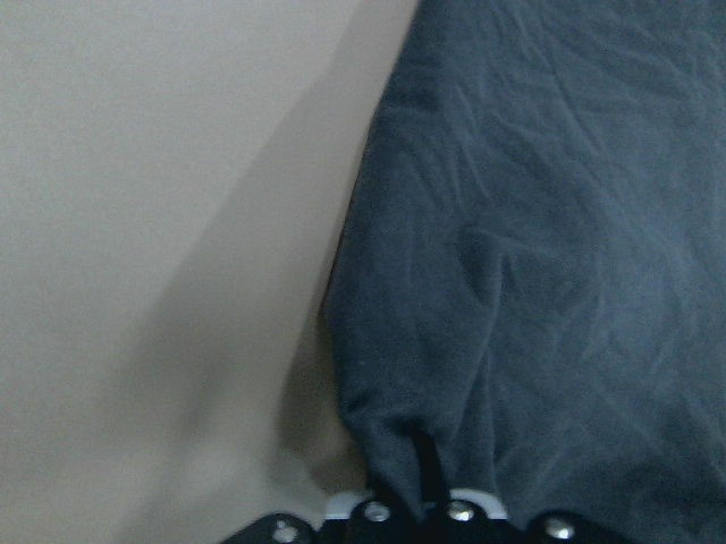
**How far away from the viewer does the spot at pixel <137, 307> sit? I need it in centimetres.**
13.5 cm

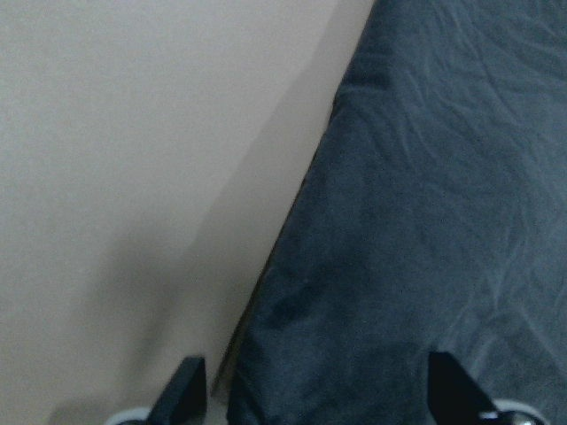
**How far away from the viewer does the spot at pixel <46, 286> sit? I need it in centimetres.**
13.6 cm

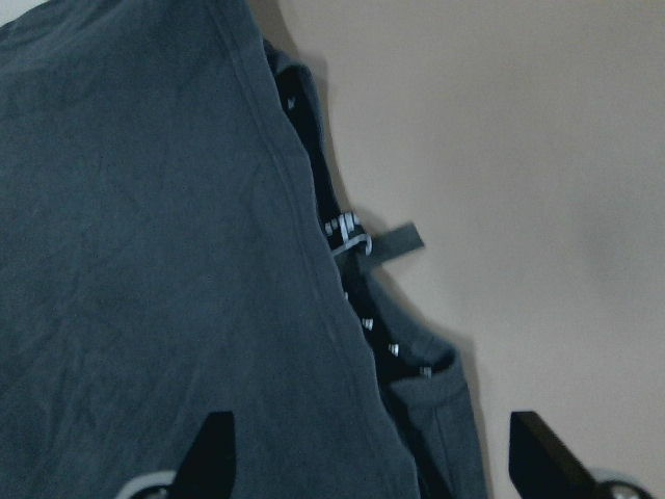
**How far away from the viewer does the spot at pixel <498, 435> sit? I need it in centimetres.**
22.7 cm

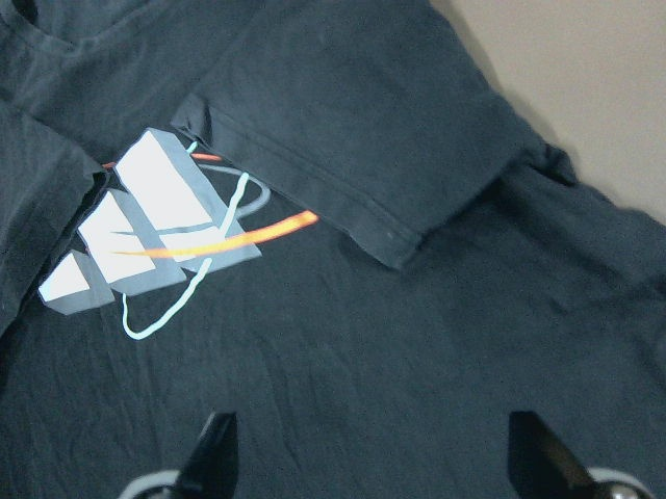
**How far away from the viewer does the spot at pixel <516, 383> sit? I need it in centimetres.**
24.2 cm

